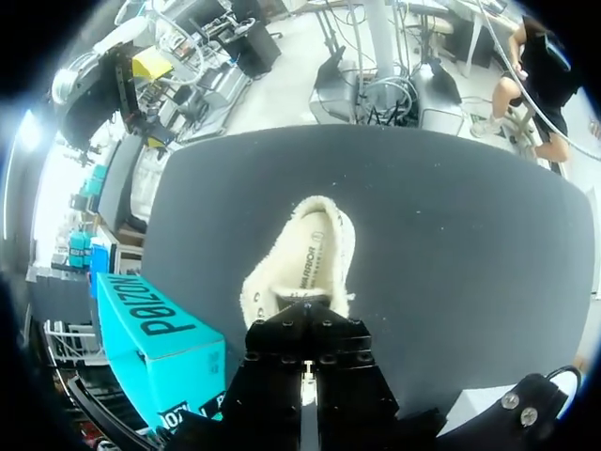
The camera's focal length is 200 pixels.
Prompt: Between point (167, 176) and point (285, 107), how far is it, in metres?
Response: Looks like 1.206 m.

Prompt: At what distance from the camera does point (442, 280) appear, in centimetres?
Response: Close to 19.7 cm.

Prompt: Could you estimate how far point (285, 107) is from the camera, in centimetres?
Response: Around 131.9 cm.

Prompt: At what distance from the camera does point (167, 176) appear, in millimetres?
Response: Roughly 452 mm from the viewpoint.

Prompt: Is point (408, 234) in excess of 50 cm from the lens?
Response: No.

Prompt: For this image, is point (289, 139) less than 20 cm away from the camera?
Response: No.

